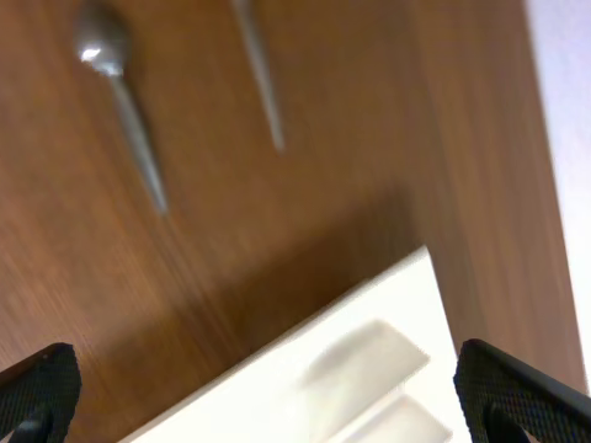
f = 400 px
the shiny metal spoon at [104, 41] distance from fingertips ... 224mm
